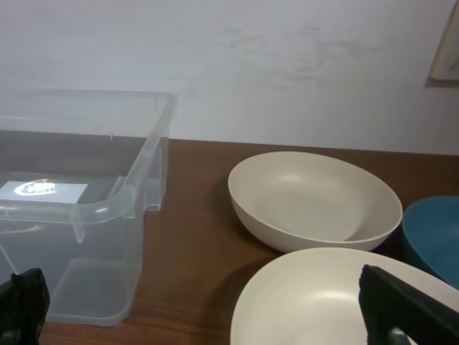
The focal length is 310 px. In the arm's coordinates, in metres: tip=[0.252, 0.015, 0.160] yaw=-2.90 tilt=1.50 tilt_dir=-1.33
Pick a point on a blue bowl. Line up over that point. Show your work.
Blue bowl: at (452, 224)
Spot straight below the gripper: below the picture
Error right in the picture ≈ 0.306 m
Error up in the picture ≈ 0.225 m
Picture right, in the arm's axes = (cos(yaw), sin(yaw)) = (cos(-2.90), sin(-2.90)) = (-0.971, -0.239)
Picture up, in the arm's axes = (-sin(yaw), cos(yaw)) = (0.239, -0.971)
Move = error right × picture right + error up × picture up = 0.306 × (-0.971, -0.239) + 0.225 × (0.239, -0.971) = (-0.243, -0.292) m
New position = tip + move = (0.252, 0.015) + (-0.243, -0.292) = (0.009, -0.277) m
Distance to move = √((-0.243)² + (-0.292)²) = 0.380 m
Lined up before moving (within 0.02 m)? 0.380 ≥ 0.02, so no
